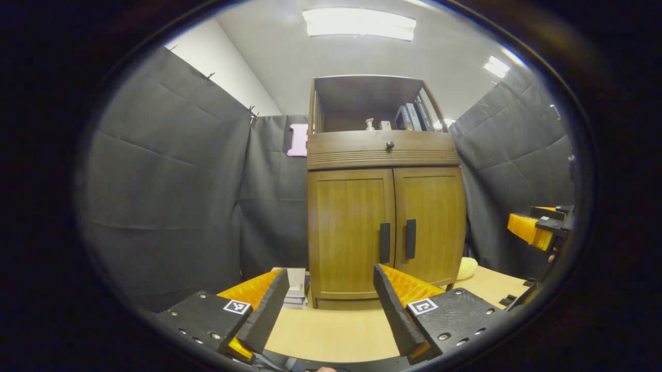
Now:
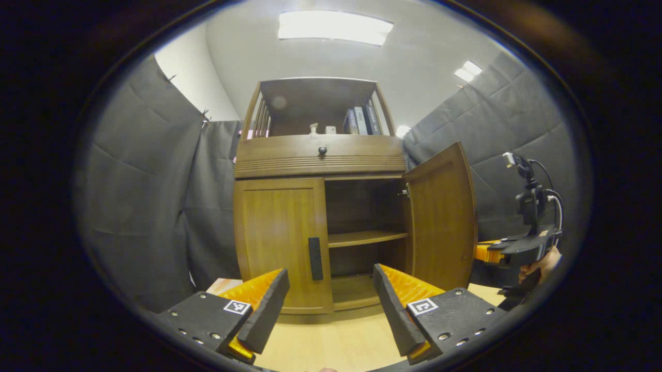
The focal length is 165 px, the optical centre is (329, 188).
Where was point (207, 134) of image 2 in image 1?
[257, 129]
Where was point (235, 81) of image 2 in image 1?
[277, 79]
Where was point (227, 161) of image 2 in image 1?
[281, 154]
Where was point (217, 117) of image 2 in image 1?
[264, 112]
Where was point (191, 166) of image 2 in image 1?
[244, 159]
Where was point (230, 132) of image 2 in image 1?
[281, 126]
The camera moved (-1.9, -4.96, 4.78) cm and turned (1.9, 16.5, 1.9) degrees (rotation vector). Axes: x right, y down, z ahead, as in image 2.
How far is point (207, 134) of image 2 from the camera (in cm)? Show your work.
In image 1: (257, 129)
Lens distortion: too large to triangulate
Estimated depth ≈ 108.4 cm
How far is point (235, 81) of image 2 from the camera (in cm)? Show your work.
In image 1: (277, 79)
Lens distortion: too large to triangulate
Estimated depth ≈ 145.5 cm
